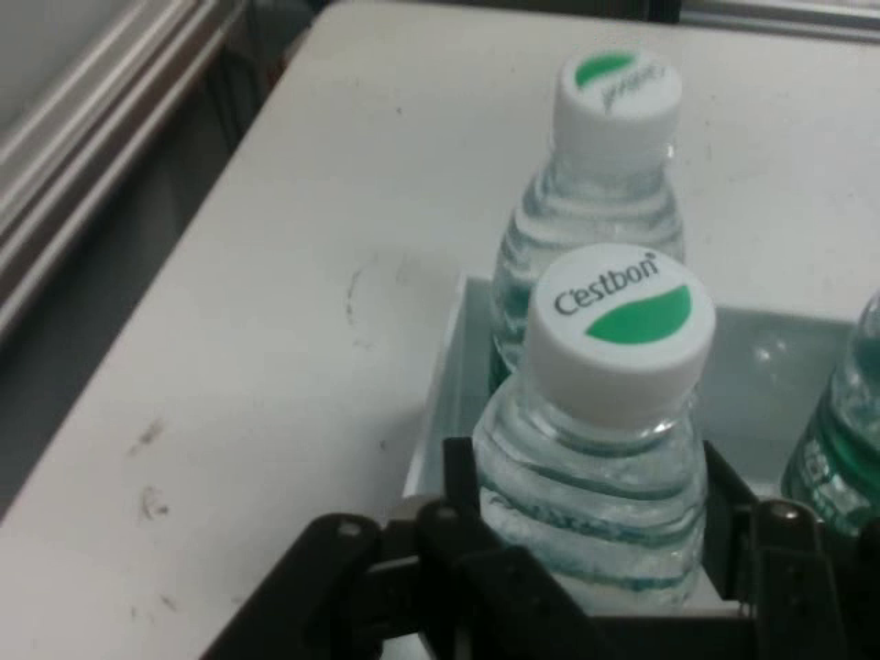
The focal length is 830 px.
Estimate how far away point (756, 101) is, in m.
0.545
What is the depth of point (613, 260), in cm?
15.8
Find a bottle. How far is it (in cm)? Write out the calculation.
Location: (602, 191)
Endpoints: (510, 220), (681, 223)
Size in pixels = sqrt((681 - 510)^2 + (223 - 220)^2) = 171 px
Real size: about 5.0 cm
Distance = focal length * real size / size in pixels = 830 * 5.0 / 171 = 24.3 cm
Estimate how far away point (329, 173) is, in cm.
50.4
